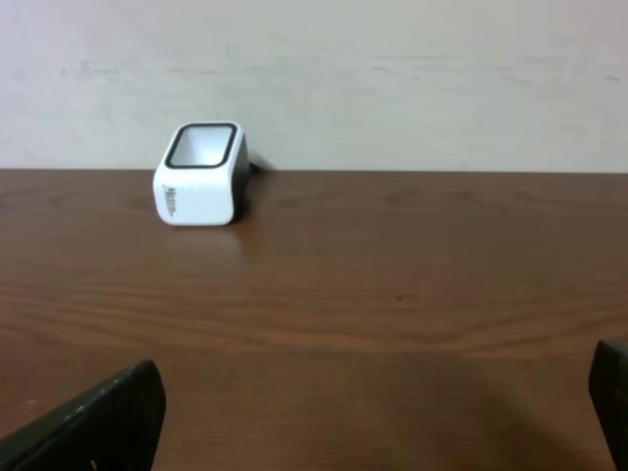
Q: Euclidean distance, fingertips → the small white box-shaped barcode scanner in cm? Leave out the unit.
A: 42.0
